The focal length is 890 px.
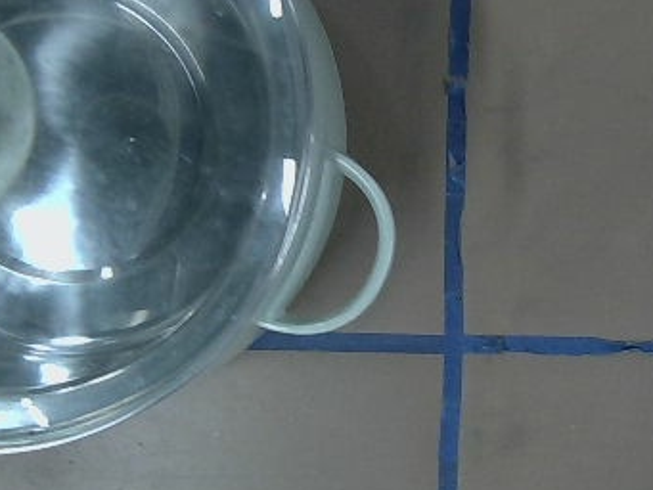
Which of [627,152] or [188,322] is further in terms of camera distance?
[627,152]

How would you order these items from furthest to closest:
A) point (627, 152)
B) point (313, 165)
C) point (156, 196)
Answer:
point (627, 152) > point (156, 196) > point (313, 165)

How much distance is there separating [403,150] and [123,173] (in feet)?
0.44

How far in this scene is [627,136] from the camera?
17.16 inches

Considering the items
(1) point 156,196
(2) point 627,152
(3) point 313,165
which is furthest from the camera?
(2) point 627,152

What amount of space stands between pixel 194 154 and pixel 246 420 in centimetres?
14.5

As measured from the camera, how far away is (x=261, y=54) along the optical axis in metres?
0.33

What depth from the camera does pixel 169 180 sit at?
0.39 meters

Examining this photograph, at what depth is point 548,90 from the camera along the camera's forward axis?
0.44 meters

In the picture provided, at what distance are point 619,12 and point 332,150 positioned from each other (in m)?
0.19

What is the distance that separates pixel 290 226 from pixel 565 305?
0.18 metres

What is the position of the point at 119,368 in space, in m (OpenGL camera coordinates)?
(-0.076, -0.046, -0.337)

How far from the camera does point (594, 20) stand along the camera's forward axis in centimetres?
43.5

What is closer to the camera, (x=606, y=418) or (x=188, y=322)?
(x=188, y=322)

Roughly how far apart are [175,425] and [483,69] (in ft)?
0.78

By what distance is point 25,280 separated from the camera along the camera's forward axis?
0.38m

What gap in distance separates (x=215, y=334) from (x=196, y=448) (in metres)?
0.15

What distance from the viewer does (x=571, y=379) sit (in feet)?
1.45

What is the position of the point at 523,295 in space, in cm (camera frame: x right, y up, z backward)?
(9.9, -2.5, -44.3)

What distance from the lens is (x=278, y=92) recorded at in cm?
32.6

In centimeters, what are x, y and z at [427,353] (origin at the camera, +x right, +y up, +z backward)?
(5.1, -5.5, -44.8)

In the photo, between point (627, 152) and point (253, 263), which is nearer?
point (253, 263)

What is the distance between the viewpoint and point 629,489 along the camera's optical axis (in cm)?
44.3
